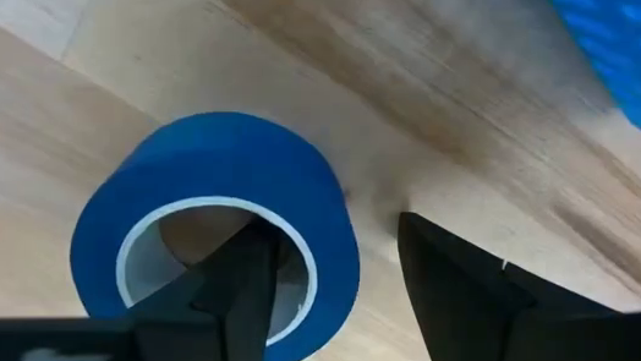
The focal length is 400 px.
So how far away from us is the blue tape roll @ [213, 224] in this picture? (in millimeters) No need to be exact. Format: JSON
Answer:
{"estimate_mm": 103}
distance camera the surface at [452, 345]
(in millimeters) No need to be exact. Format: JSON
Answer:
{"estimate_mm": 86}
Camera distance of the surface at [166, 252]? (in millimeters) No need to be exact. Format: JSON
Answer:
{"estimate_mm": 102}
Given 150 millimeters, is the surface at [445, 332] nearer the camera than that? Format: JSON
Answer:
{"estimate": true}
